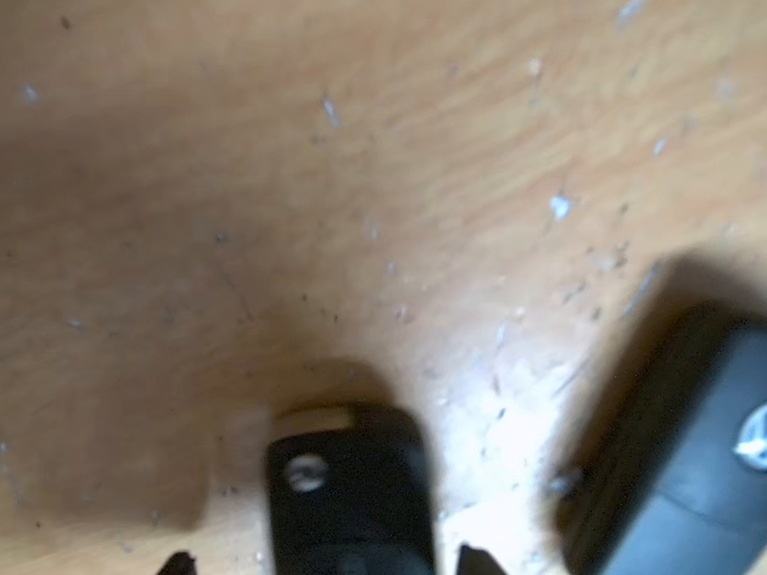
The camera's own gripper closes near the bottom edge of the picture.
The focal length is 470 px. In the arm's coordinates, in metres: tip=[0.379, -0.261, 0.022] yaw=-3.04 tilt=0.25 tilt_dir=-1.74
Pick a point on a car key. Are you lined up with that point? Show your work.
Car key: pixel (352, 536)
Spot straight below the gripper: (320, 572)
Gap right in the picture ≈ 0.006 m
Gap up in the picture ≈ 0.015 m
Picture right, in the arm's axes = (cos(yaw), sin(yaw)) = (cos(-3.04), sin(-3.04)) = (-0.995, -0.101)
Picture up, in the arm's axes = (-sin(yaw), cos(yaw)) = (0.101, -0.995)
Move = gap right × picture right + gap up × picture up = 0.006 × (-0.995, -0.101) + 0.015 × (0.101, -0.995) = (-0.004, -0.016) m
New position = tip + move = (0.379, -0.261) + (-0.004, -0.016) = (0.375, -0.277) m
Length of the move = √((-0.004)² + (-0.016)²) = 0.016 m
Lined up (within 0.02 m)? 0.016 < 0.02, so yes
